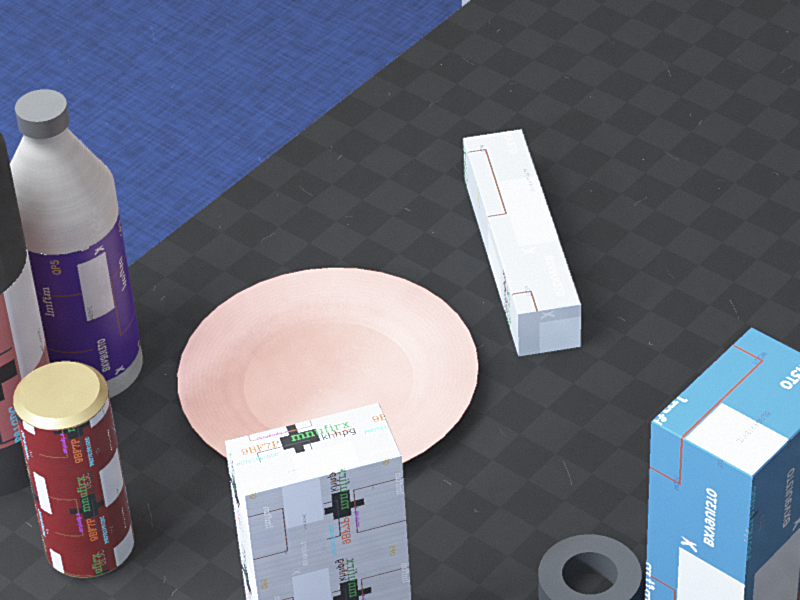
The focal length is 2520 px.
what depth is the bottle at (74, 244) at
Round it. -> 1.5 m.
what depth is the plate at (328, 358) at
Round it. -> 1.6 m.
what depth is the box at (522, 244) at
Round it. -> 1.6 m.
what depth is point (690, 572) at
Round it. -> 1.4 m.
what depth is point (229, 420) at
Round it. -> 1.6 m.
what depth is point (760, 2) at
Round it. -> 1.9 m.
